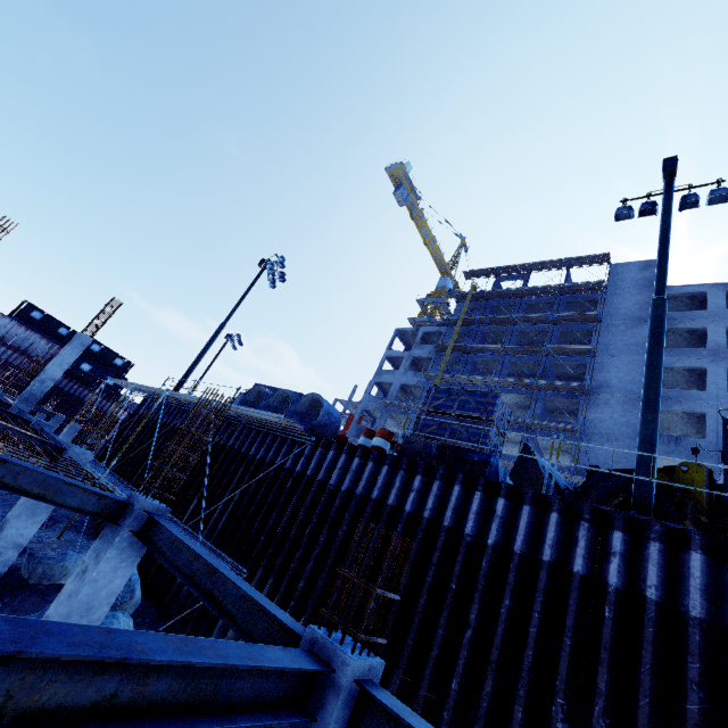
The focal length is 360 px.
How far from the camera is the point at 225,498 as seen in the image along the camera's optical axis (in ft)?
39.0

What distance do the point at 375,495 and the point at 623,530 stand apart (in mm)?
5113

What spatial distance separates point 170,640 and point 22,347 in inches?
1853

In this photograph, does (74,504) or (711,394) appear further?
(711,394)

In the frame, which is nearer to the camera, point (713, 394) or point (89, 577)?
point (89, 577)

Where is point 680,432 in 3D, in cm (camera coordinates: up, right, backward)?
(-579, 2665, -3062)

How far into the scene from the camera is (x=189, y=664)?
2217 millimetres

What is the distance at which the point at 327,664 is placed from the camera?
3266mm

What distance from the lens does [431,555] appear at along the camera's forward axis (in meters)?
7.71

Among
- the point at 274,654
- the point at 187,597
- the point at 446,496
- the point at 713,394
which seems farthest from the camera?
the point at 713,394

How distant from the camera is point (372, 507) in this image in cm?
905

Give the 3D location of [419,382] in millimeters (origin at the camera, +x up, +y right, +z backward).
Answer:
(-2188, 6432, -42438)

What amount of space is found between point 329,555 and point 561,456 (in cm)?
3242

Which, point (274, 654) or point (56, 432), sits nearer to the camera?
point (274, 654)

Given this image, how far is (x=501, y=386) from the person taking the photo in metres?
36.6

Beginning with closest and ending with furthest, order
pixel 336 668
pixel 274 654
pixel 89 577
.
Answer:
pixel 274 654
pixel 336 668
pixel 89 577

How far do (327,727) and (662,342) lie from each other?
9.77 meters

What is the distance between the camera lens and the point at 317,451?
11.1 metres

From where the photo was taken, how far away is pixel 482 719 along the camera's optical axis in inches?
229

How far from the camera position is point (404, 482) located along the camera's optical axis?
29.8 ft

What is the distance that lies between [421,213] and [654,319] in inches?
2248

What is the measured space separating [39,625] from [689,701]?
7.47m

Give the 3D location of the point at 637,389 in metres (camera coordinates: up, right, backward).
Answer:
(-2.10, 22.44, -29.86)
